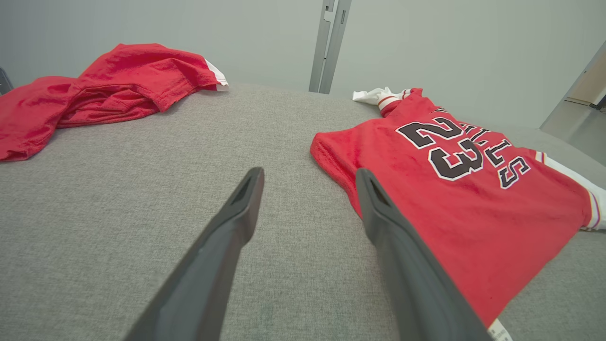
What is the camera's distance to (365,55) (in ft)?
2.422

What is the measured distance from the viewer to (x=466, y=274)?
0.590ft

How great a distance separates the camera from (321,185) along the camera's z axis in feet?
0.793

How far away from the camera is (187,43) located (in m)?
0.681

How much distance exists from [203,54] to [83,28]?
0.344m

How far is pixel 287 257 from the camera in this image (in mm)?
182

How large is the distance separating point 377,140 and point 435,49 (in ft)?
2.168

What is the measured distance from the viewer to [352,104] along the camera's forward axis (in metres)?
0.433

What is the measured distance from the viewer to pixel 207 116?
0.314 meters

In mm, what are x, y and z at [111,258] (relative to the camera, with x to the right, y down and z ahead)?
(-138, 69, 161)

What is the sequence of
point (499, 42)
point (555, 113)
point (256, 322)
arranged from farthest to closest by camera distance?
point (555, 113), point (499, 42), point (256, 322)

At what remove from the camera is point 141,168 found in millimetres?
225

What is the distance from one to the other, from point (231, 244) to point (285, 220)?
0.443 ft

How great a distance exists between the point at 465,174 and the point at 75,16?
3.264 ft

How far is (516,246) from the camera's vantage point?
0.674ft

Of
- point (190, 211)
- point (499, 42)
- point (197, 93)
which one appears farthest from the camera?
point (499, 42)

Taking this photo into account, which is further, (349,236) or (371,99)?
(371,99)

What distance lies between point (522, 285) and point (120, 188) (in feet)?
1.149

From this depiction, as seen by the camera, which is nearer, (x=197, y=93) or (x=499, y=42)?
(x=197, y=93)

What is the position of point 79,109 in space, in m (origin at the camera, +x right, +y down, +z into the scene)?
(-0.265, -0.065, 0.263)

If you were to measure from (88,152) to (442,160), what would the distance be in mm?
382

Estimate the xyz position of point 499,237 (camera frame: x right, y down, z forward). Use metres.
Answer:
(0.185, 0.069, 0.211)

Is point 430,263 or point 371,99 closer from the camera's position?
point 430,263
